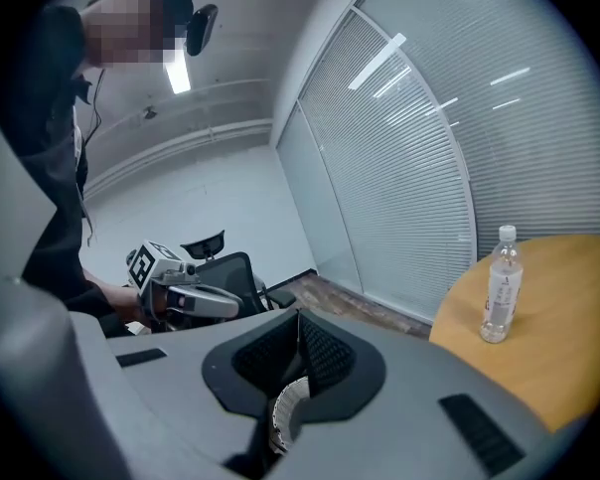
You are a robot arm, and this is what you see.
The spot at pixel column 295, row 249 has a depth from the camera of 2.673 meters.
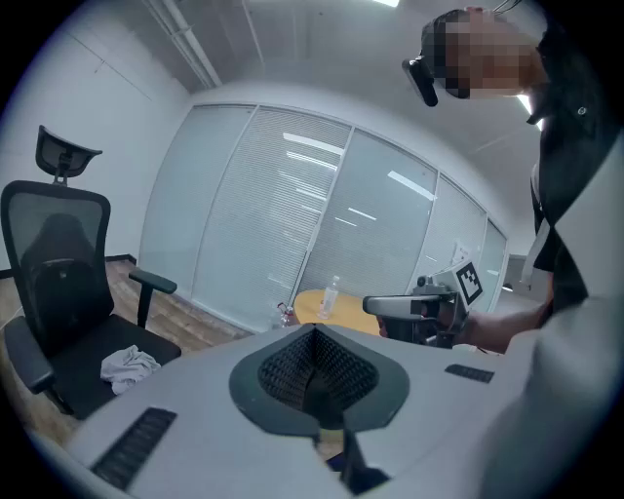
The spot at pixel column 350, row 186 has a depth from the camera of 1.307 meters.
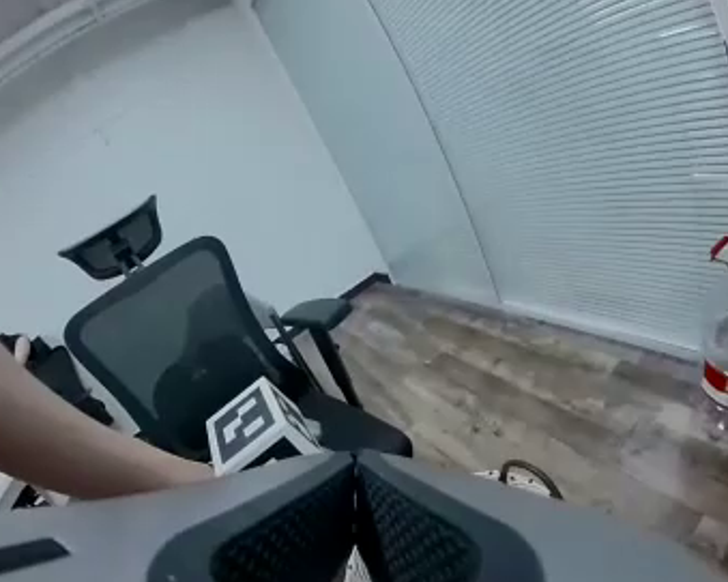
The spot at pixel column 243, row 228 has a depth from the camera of 2.264 meters.
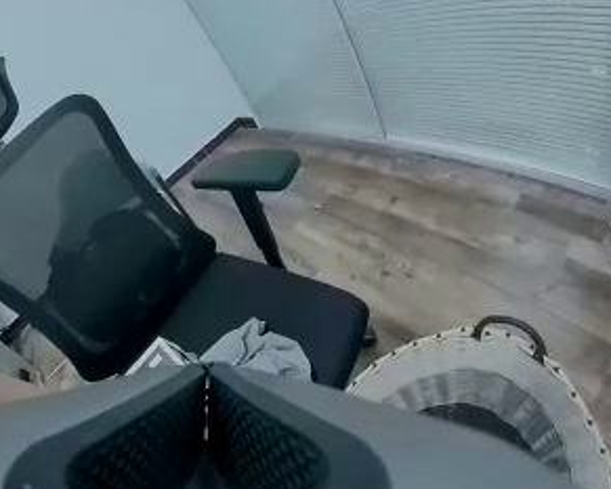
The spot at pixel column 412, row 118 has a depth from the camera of 1.370 meters.
